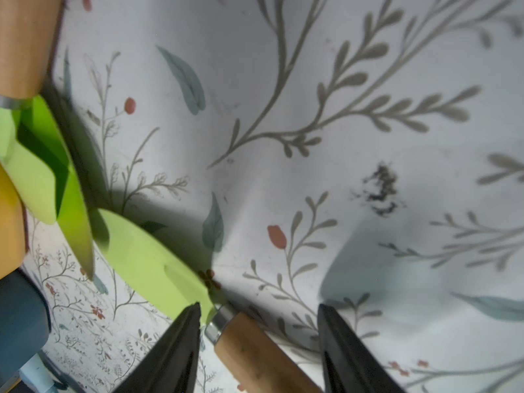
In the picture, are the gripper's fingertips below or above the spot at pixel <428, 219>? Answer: Below
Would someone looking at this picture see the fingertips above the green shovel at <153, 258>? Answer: No
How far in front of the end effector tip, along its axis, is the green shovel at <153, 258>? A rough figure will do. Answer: 0.03 m
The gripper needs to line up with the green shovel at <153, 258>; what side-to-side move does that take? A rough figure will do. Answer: Left by 0.06 m
